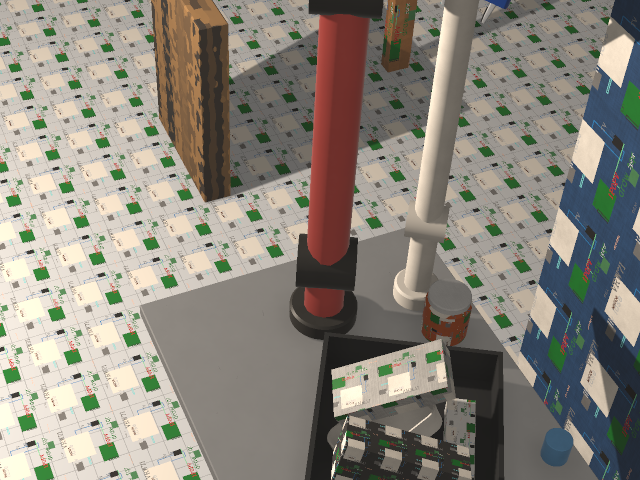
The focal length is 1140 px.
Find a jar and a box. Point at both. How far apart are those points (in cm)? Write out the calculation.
Jar: pixel (447, 312), depth ≈ 193.1 cm
Box: pixel (393, 383), depth ≈ 178.0 cm
Gap in the image plane ≈ 14.4 cm
Depth gap = 193.1 - 178.0 = 15.1 cm
Total distance = √(gap in the image plane² + depth gap²) = √(14.4² + 15.1²) = 20.9 cm
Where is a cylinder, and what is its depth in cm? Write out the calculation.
Location: (556, 447)
Edge pixels: (551, 465), (562, 429)
Span in the image = √((562 - 551)² + (465 - 429)²) = 38 px
Physical span ≈ 6.1 cm
Distance = focal length × physical span / span in the image = 1140 × 6.1 / 38 = 183.0 cm
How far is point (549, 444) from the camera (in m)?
1.81
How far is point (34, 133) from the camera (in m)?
3.45
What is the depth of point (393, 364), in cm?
180.2
